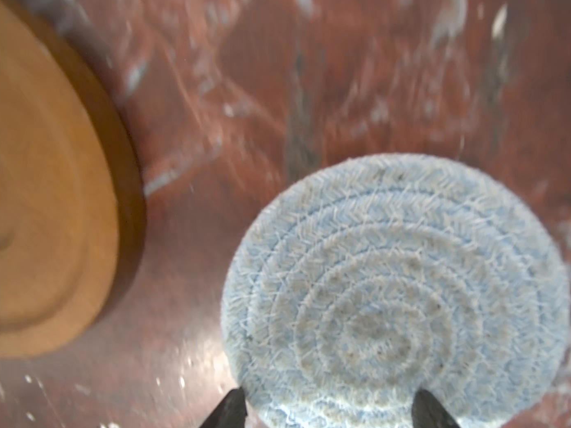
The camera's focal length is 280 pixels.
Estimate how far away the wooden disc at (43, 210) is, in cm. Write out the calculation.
Actual span: about 9.4 cm
Opposite edges: (43, 23), (43, 352)
Span in pixels = 352 - 23 = 329 px
Distance from the camera = focal length * actual span / span in pixels = 280 * 9.4 / 329 = 8.0 cm
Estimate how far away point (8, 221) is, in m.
0.09
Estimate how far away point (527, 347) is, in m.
0.09
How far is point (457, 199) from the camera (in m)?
0.07
